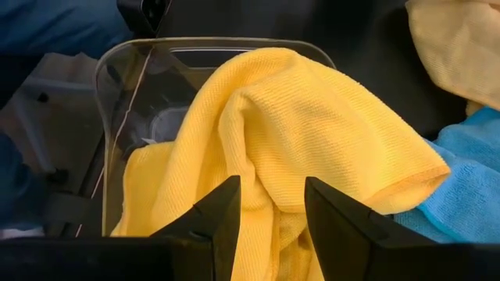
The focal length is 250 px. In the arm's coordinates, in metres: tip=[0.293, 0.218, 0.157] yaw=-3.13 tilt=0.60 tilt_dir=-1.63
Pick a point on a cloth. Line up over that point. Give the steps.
Cloth: at (454, 24)
Where the gripper would land: (261, 192)
Offset right in the image ~ 0.223 m
Offset up in the image ~ 0.189 m
Image right, in the arm's axes = (cos(yaw), sin(yaw)) = (cos(-3.13), sin(-3.13)) = (-1.000, -0.012)
Image up, in the arm's axes = (-sin(yaw), cos(yaw)) = (0.012, -1.000)
Move = offset right * image right + offset up * image up = 0.223 * (-1.000, -0.012) + 0.189 * (0.012, -1.000) = (-0.221, -0.192) m
Target = tip + move = (0.293, 0.218) + (-0.221, -0.192) = (0.072, 0.026) m
Length of the move = sqrt((-0.221)**2 + (-0.192)**2) = 0.293 m
Lined up before moving (within 0.02 m)? 0.293 >= 0.02, so no
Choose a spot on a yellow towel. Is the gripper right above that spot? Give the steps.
Yellow towel: at (285, 123)
Where the gripper would land: (261, 192)
Offset right in the image ~ 0.012 m
Offset up in the image ~ 0.041 m
Image right, in the arm's axes = (cos(yaw), sin(yaw)) = (cos(-3.13), sin(-3.13)) = (-1.000, -0.012)
Image up, in the arm's axes = (-sin(yaw), cos(yaw)) = (0.012, -1.000)
Move = offset right * image right + offset up * image up = 0.012 * (-1.000, -0.012) + 0.041 * (0.012, -1.000) = (-0.012, -0.041) m
Target = tip + move = (0.293, 0.218) + (-0.012, -0.041) = (0.281, 0.177) m
Length of the move = sqrt((-0.012)**2 + (-0.041)**2) = 0.043 m
Lined up (within 0.02 m)? 0.043 >= 0.02, so no
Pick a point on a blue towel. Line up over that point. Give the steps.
Blue towel: at (455, 218)
Where the gripper would land: (261, 192)
Offset right in the image ~ 0.162 m
Offset up in the image ~ -0.019 m
Image right, in the arm's axes = (cos(yaw), sin(yaw)) = (cos(-3.13), sin(-3.13)) = (-1.000, -0.012)
Image up, in the arm's axes = (-sin(yaw), cos(yaw)) = (0.012, -1.000)
Move = offset right * image right + offset up * image up = 0.162 * (-1.000, -0.012) + (-0.019) * (0.012, -1.000) = (-0.162, 0.017) m
Target = tip + move = (0.293, 0.218) + (-0.162, 0.017) = (0.131, 0.235) m
Length of the move = sqrt((-0.162)**2 + 0.017**2) = 0.163 m
Lined up before moving (within 0.02 m)? 0.163 >= 0.02, so no
